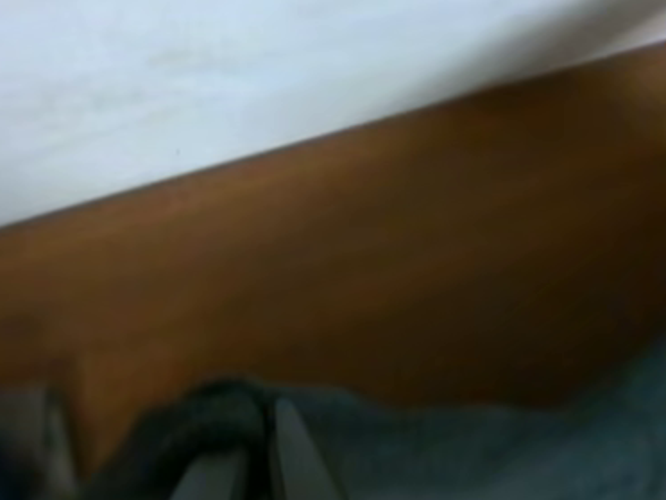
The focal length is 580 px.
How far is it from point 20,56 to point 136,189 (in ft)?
0.57

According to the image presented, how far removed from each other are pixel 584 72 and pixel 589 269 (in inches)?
7.80

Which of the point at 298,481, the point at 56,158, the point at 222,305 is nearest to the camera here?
the point at 298,481

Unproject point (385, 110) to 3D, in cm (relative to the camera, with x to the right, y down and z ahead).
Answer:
(4.3, -11.7, 48.9)

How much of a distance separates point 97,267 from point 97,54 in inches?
6.79

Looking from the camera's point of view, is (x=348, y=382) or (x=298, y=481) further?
(x=348, y=382)

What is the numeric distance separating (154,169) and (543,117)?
0.34m

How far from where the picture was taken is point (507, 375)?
0.45 metres

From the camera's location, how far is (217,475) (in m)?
0.07

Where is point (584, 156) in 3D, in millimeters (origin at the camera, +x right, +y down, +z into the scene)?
(217, -82, 529)

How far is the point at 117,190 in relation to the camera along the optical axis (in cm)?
42.8

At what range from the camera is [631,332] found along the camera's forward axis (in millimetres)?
478

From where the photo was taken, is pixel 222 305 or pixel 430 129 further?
pixel 430 129

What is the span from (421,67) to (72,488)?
14.92 inches

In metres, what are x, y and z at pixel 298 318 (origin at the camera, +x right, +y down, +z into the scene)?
(-0.026, 0.049, 0.426)

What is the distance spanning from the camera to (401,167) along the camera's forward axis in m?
0.49

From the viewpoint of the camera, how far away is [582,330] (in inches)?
18.48

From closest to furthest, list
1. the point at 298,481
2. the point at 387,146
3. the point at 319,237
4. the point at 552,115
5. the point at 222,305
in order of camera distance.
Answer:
the point at 298,481 < the point at 222,305 < the point at 319,237 < the point at 387,146 < the point at 552,115

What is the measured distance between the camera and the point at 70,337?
1.268 ft

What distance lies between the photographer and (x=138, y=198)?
0.43 meters

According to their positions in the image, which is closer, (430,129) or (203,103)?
(203,103)

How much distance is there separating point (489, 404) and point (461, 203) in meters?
0.16

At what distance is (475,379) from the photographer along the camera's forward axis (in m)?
0.44
